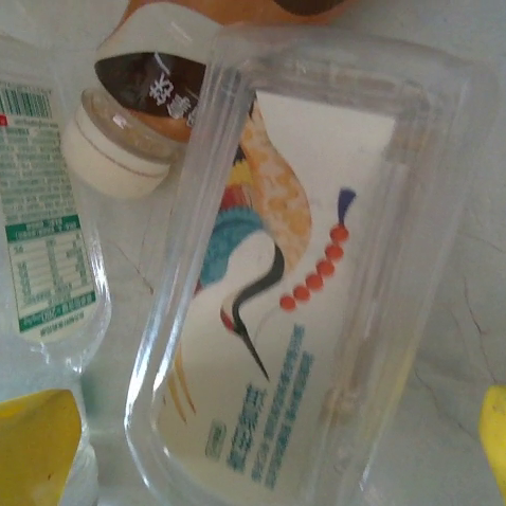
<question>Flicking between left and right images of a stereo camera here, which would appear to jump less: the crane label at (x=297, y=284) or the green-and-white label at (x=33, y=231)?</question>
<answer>The green-and-white label.</answer>
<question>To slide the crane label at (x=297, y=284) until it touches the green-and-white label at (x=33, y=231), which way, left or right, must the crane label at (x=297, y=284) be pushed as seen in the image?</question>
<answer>Left.</answer>
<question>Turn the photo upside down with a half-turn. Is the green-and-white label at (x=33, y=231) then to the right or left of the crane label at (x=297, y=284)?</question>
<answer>Right.</answer>
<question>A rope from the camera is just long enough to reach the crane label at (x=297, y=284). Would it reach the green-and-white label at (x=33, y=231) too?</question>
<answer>No.</answer>
